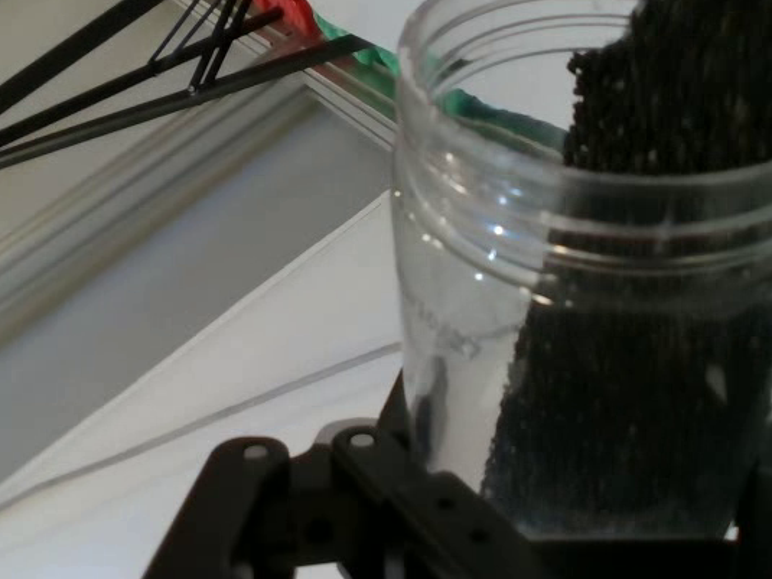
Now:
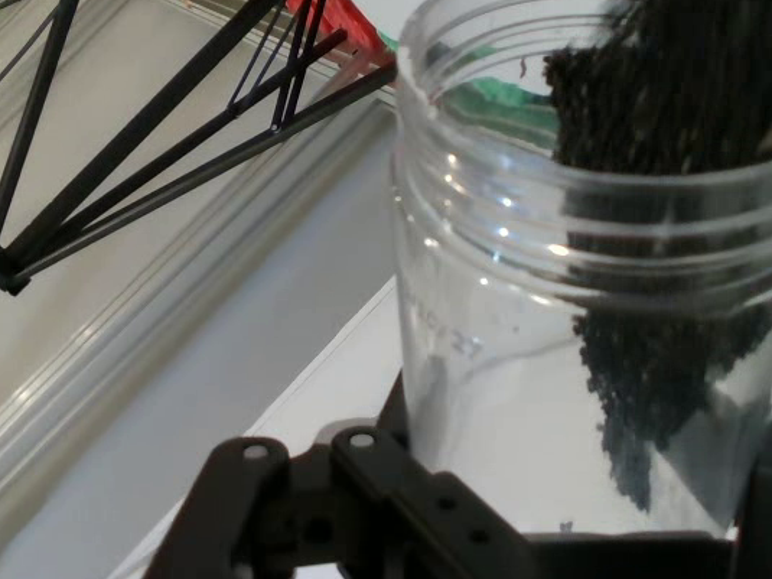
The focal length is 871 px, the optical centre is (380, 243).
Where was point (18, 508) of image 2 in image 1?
out of view
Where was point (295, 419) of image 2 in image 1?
[166, 390]
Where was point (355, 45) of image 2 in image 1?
[290, 26]
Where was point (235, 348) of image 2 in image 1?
[117, 311]
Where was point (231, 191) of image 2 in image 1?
[139, 150]
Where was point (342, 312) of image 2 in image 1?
[233, 289]
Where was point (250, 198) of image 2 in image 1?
[157, 161]
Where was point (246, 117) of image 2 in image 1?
[164, 76]
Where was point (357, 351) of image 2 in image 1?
[241, 330]
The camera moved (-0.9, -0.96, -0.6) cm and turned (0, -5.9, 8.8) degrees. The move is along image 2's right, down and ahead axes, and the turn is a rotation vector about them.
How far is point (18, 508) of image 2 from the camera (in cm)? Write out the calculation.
Same point in image 1: out of view, so can't triangulate
Depth by eye: about 106.3 cm
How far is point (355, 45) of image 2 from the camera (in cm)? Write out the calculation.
Same point in image 1: (290, 26)
Lens distortion: small
Without the rotation = (290, 26) rotated by (0, 5.9, -8.8) degrees = (348, 37)
Parallax in y = 37 - 45 = -8 px, too small to triangulate
Depth by eye: about 107.1 cm
